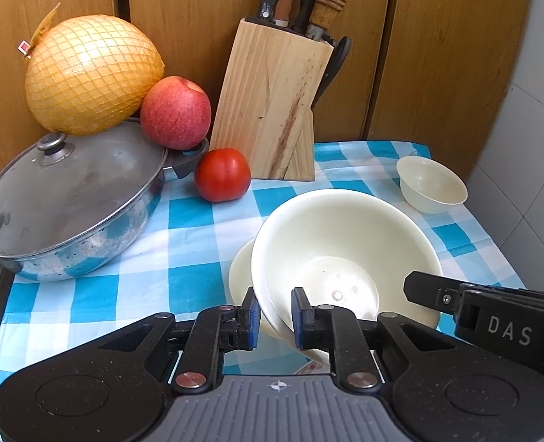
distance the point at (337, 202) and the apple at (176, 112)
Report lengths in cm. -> 19.2 cm
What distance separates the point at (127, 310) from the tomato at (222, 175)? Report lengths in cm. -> 18.4 cm
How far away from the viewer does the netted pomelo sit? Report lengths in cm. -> 21.4 cm
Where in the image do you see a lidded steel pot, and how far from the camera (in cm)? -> (68, 205), 23.6 cm
